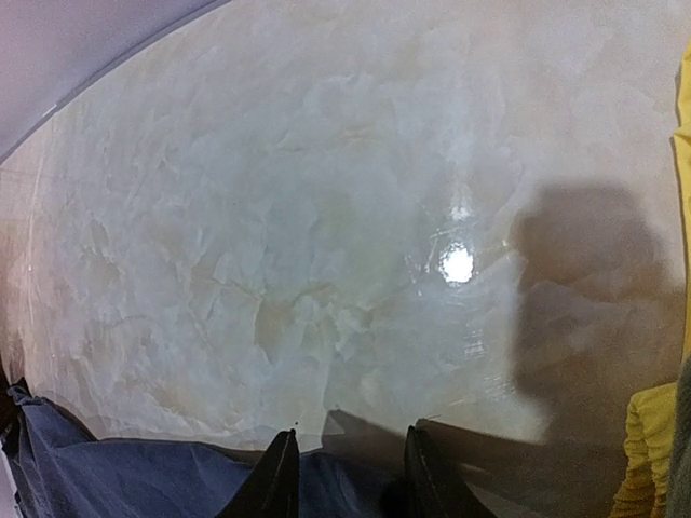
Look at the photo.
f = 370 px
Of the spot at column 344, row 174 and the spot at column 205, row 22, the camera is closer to the spot at column 344, row 174.
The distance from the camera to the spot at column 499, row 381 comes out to 8.7 cm.
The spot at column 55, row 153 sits 22.4 cm from the camera.
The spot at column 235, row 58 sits 13.2 cm from the camera.
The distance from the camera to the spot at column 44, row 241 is 22.5 cm.
